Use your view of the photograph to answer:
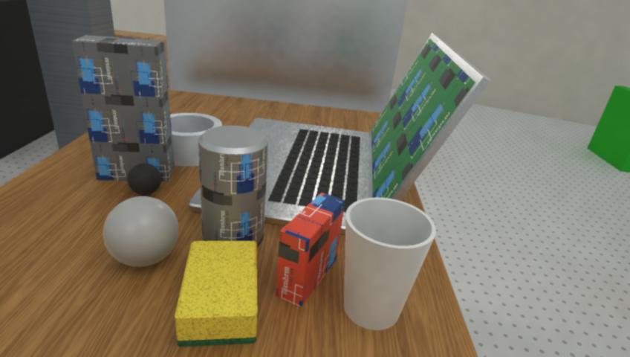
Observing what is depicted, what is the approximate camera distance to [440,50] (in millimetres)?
553

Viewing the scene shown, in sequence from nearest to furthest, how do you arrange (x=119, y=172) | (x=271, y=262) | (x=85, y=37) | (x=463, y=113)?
(x=463, y=113), (x=271, y=262), (x=85, y=37), (x=119, y=172)

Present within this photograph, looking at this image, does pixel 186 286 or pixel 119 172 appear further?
pixel 119 172

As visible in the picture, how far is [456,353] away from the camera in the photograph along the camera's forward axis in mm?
329

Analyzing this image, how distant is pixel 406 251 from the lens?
29.1 cm

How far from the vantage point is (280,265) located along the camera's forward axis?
348 millimetres

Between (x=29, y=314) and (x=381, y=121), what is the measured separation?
0.55 metres

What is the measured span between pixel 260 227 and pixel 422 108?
0.25 meters

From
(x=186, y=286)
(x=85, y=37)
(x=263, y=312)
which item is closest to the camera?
(x=186, y=286)

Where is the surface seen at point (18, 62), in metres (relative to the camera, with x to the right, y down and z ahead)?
(-1.399, -0.550, 1.869)

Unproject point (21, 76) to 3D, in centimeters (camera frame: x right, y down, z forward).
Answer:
(-140.6, -49.0, 189.6)

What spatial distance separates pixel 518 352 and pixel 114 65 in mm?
1224

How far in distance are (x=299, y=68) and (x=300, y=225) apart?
703 mm

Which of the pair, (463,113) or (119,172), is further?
(119,172)

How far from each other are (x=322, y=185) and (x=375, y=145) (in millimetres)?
147

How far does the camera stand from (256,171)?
14.78 inches

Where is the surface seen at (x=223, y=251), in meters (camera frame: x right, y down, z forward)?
(-0.085, 0.067, 0.365)

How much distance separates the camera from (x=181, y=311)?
29.8 cm

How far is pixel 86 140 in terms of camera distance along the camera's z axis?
0.62 meters

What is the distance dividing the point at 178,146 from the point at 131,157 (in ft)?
0.23

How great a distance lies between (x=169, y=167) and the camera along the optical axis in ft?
1.76

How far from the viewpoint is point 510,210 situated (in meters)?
1.86

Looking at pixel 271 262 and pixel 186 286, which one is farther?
pixel 271 262
